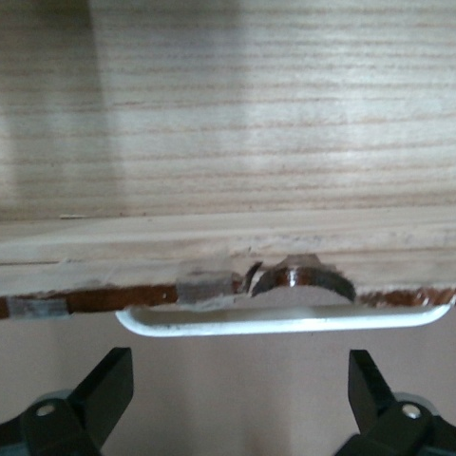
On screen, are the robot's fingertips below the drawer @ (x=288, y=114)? Yep.
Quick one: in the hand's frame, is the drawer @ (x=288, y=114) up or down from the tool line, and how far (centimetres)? Go 11.8 cm up.
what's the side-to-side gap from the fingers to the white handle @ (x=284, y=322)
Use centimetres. From here, 2.0 cm right.
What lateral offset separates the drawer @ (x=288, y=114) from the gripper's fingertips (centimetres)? It's 2.2 cm right.
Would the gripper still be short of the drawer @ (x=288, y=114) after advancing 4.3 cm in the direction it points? nope
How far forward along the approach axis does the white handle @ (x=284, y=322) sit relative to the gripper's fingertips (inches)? 0.5 in forward.
